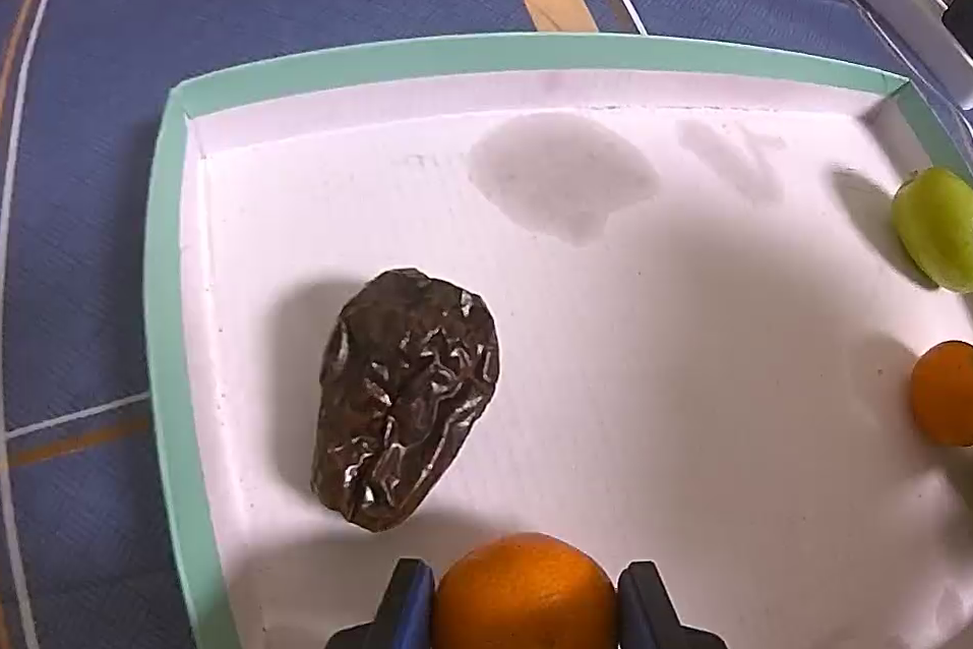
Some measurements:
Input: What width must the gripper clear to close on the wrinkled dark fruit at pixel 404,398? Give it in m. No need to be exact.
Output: 0.03 m
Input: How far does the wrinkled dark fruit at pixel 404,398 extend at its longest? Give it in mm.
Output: 54 mm
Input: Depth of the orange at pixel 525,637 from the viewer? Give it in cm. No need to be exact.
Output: 11 cm
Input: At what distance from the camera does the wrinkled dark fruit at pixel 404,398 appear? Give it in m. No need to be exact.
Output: 0.12 m
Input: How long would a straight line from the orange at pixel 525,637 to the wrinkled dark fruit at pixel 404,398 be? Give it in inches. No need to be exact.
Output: 2 in
